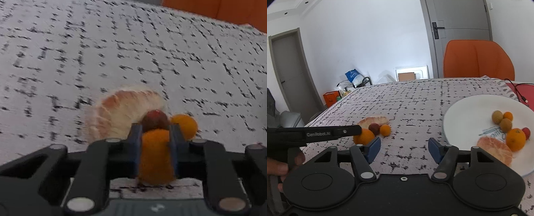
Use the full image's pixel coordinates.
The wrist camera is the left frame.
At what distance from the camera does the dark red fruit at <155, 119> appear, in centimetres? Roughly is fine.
21 cm

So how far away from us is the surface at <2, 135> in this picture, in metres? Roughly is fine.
0.18 m

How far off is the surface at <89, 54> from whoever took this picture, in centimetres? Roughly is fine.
29 cm

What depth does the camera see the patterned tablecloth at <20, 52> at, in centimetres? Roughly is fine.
26 cm

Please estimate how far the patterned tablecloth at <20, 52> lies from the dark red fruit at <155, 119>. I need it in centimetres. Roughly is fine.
16 cm

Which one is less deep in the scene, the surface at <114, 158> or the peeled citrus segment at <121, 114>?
the surface at <114, 158>

